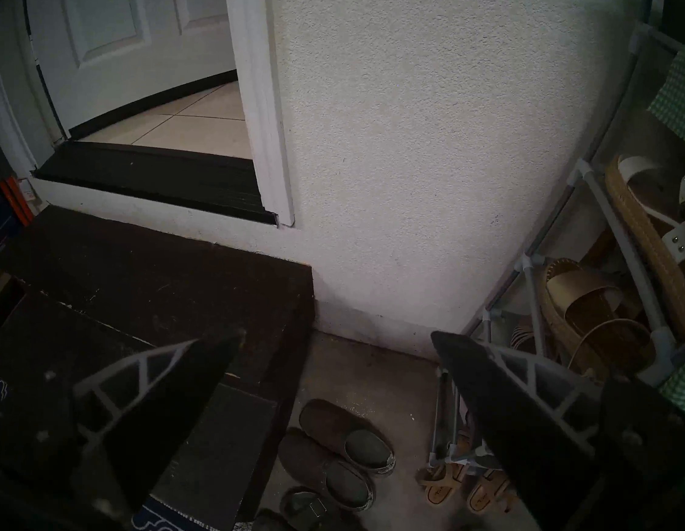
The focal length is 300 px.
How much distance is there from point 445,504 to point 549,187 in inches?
29.33

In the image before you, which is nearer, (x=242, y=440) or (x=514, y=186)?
(x=514, y=186)

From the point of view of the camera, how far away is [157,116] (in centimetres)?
84.6

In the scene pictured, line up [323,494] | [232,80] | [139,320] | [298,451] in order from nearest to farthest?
[139,320], [323,494], [298,451], [232,80]

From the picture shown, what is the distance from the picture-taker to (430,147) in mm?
394

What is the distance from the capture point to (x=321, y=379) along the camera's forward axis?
0.850 metres

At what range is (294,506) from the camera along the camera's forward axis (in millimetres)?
620

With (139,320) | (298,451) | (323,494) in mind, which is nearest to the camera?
(139,320)

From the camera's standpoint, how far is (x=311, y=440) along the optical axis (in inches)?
27.93

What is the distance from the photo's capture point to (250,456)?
564 millimetres

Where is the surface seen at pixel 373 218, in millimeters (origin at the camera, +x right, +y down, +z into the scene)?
(55, -82, 521)

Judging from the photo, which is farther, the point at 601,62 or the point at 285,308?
the point at 285,308

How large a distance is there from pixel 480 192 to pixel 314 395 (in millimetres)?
677

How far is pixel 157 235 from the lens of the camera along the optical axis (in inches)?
28.27

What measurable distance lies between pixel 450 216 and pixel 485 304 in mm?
242

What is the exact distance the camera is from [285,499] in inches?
25.01

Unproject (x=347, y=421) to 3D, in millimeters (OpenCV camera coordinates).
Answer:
(14, 398, 738)

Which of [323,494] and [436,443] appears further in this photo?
[436,443]

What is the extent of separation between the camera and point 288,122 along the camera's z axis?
423 mm

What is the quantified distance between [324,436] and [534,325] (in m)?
0.565

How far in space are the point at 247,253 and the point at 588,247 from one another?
2.198 feet

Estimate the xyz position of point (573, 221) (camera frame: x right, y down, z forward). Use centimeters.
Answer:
(35.0, -6.6, 41.1)

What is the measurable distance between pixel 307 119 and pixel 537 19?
30.6 centimetres
